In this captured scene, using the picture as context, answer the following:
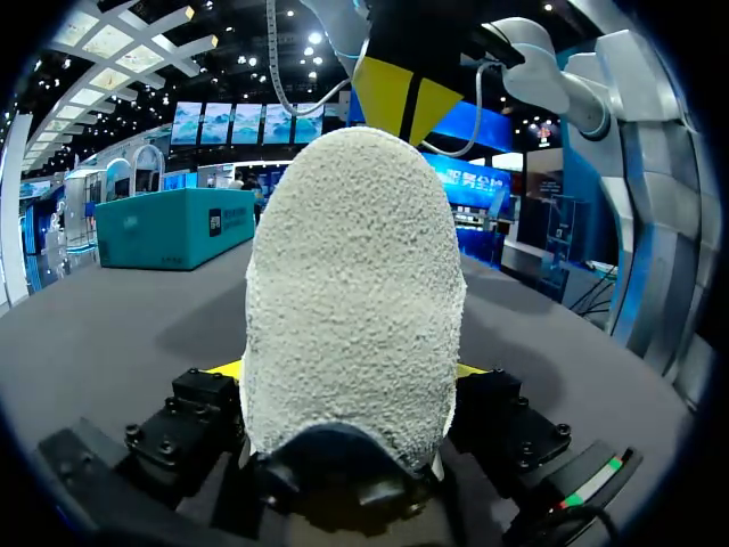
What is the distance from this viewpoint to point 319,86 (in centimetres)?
376.3

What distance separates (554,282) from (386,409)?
2572mm

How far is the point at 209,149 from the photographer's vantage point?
154.86 inches

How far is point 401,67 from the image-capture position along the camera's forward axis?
0.07 metres

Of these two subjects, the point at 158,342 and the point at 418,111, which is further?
the point at 158,342

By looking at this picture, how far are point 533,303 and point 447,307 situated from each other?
334 millimetres

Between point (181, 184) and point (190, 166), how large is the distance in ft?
1.37

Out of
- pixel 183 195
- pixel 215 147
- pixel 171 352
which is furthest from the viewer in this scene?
pixel 215 147

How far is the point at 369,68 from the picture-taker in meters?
0.07

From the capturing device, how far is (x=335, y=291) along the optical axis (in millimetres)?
58

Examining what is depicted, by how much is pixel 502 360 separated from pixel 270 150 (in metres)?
5.26

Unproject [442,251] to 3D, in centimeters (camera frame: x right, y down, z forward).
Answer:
(2.3, -0.6, 6.3)

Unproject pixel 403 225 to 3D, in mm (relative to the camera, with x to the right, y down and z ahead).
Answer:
(12, -12, 60)

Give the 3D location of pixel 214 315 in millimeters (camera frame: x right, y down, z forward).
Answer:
(-147, 43, 216)

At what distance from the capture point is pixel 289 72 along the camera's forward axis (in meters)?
3.37

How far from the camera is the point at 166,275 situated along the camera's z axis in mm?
311

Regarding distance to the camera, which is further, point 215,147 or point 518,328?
point 215,147

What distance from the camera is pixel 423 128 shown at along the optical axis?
0.08m

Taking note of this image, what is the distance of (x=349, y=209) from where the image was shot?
0.06 metres

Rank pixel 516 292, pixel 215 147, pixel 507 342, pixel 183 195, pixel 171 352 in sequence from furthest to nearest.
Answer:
pixel 215 147, pixel 516 292, pixel 183 195, pixel 507 342, pixel 171 352

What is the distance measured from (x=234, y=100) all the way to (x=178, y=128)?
1418mm

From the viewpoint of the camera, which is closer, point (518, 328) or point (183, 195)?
point (518, 328)

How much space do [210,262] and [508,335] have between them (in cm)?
47.9
